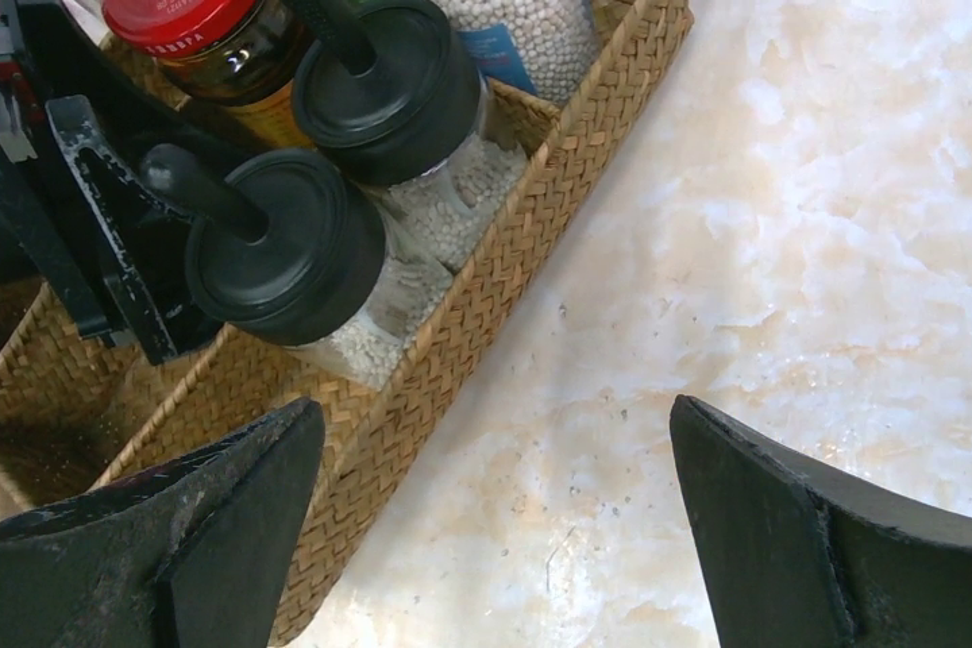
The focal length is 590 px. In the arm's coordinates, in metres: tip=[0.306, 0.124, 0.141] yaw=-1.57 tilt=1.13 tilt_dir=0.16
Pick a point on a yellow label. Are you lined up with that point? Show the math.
Yellow label: pixel (266, 115)
Where the gripper would land if lowered straight down: (587, 436)
Error right in the picture ≈ -0.102 m
Error up in the picture ≈ 0.117 m
Picture right, in the arm's axes = (cos(yaw), sin(yaw)) = (cos(-1.57), sin(-1.57)) = (0.001, -1.000)
Picture up, in the arm's axes = (-sin(yaw), cos(yaw)) = (1.000, 0.001)
Move = error right × picture right + error up × picture up = -0.102 × (0.001, -1.000) + 0.117 × (1.000, 0.001) = (0.117, 0.102) m
New position = tip + move = (0.306, 0.124) + (0.117, 0.102) = (0.423, 0.226) m
Distance to move = √(0.117² + 0.102²) = 0.155 m
Lined up (within 0.02 m)? 0.155 ≥ 0.02, so no
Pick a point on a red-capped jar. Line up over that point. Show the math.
Red-capped jar: pixel (227, 46)
Where the gripper would land if lowered straight down: (587, 436)
Error right in the picture ≈ -0.095 m
Error up in the picture ≈ 0.124 m
Picture right, in the arm's axes = (cos(yaw), sin(yaw)) = (cos(-1.57), sin(-1.57)) = (0.001, -1.000)
Picture up, in the arm's axes = (-sin(yaw), cos(yaw)) = (1.000, 0.001)
Move = error right × picture right + error up × picture up = -0.095 × (0.001, -1.000) + 0.124 × (1.000, 0.001) = (0.124, 0.095) m
New position = tip + move = (0.306, 0.124) + (0.124, 0.095) = (0.430, 0.219) m
Distance to move = √(0.124² + 0.095²) = 0.156 m
Lined up before the move (within 0.02 m)? 0.156 ≥ 0.02, so no
